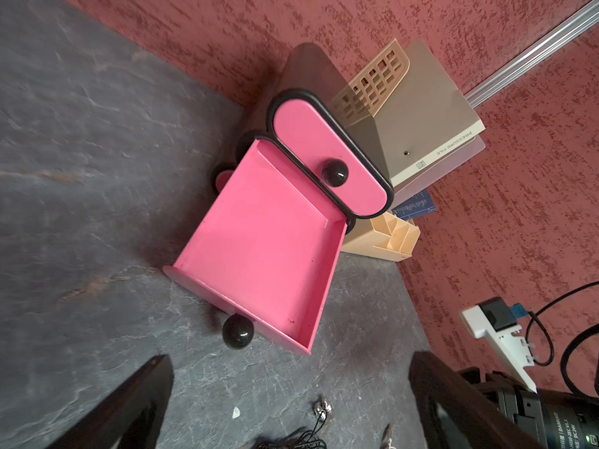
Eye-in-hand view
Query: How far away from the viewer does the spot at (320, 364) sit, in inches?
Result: 14.0
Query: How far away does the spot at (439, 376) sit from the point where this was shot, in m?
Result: 0.081
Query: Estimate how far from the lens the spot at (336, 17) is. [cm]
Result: 44.7
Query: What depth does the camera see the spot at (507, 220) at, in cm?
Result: 65.4
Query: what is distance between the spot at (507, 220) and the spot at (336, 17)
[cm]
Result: 60.3
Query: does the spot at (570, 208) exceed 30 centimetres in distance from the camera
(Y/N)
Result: Y
